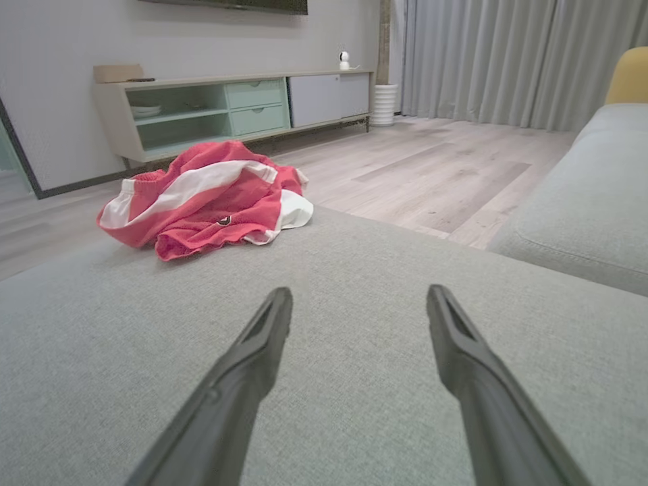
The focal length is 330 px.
Q: Guess how far the garment at <203, 196> is from the lens. Report lengths in m.
A: Approx. 0.41 m
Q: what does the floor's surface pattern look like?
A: Pale wood-grain planks
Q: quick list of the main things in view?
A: Gripper fingers, crumpled clothing, grey upholstery, TV cabinet, curtains, yellow cushion
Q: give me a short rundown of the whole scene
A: Two dark gripper fingers point out over a grey upholstered surface with a crumpled red and white garment on it. Behind it is a living room with a low cabinet along the wall, a wood-look floor and grey curtains. More grey upholstery and something yellow are on the right.
Q: In terms of distance to the camera, which is greater: pixel <631, 345> or pixel <24, 227>?
A: Pixel <24, 227>
Q: How far from the camera would you say the TV cabinet at <225, 108> is (m)?
A: Approx. 2.10 m
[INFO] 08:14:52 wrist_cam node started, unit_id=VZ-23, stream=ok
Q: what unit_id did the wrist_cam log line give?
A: The unit_id in the log is VZ-23.
